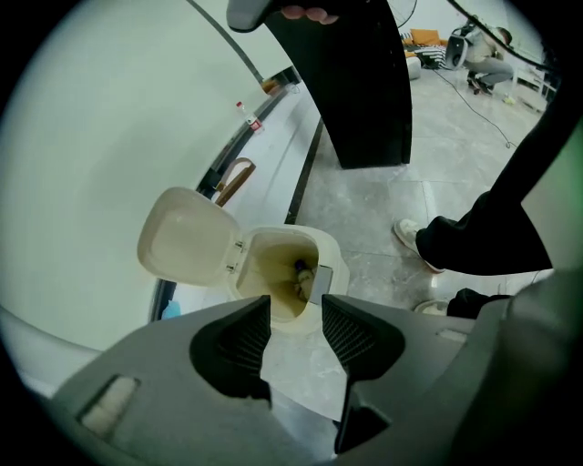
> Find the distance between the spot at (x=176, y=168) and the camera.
431 millimetres
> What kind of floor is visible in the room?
Shiny grey tiles
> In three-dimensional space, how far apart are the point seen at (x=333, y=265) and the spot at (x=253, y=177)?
468 millimetres
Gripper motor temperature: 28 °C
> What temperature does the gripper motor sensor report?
28 °C
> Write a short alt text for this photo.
A wrist camera view of gripper jaws above an open-lidded cream container, with people nearby in a room.
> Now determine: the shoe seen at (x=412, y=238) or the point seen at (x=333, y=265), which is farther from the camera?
the shoe
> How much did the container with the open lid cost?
Can't tell from the photo
